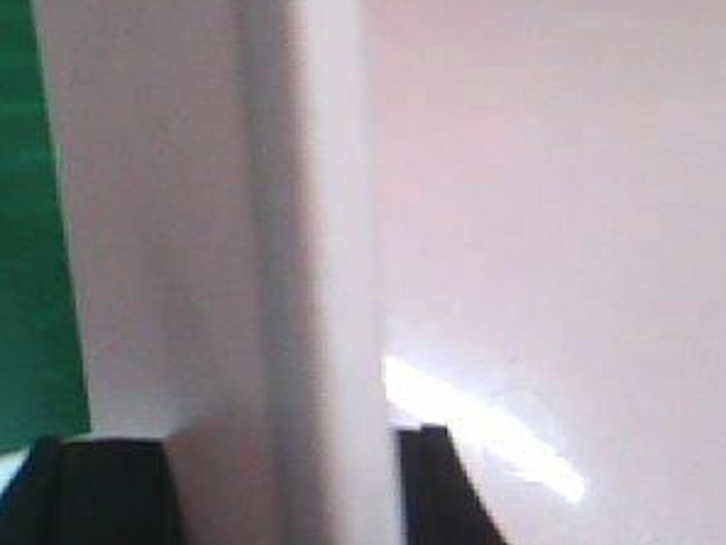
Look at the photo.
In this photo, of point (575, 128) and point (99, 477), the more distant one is point (575, 128).
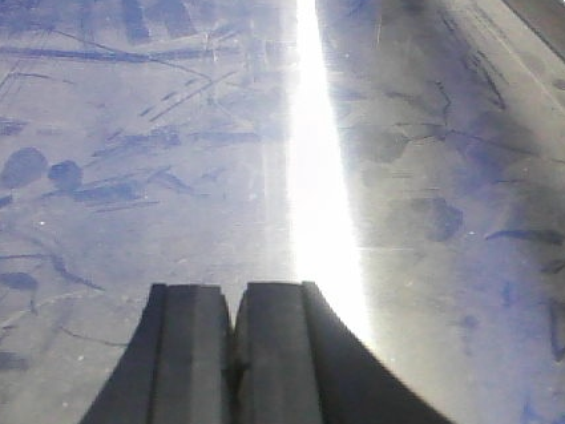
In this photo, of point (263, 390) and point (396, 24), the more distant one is point (396, 24).
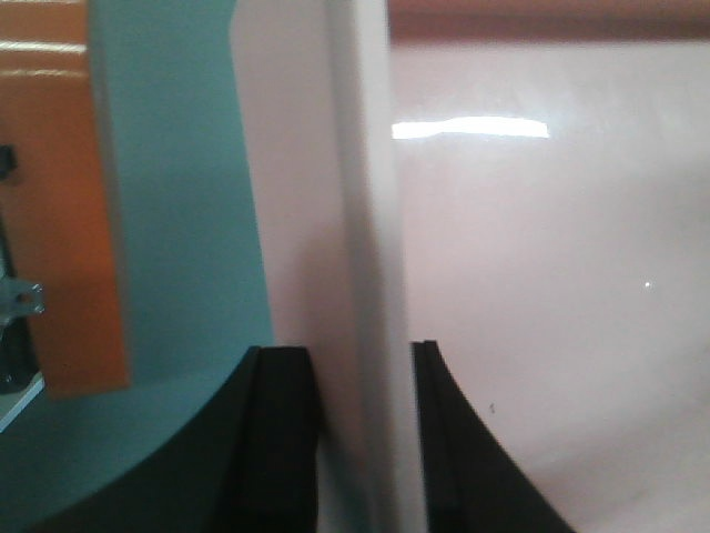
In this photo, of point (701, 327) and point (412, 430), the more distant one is point (701, 327).
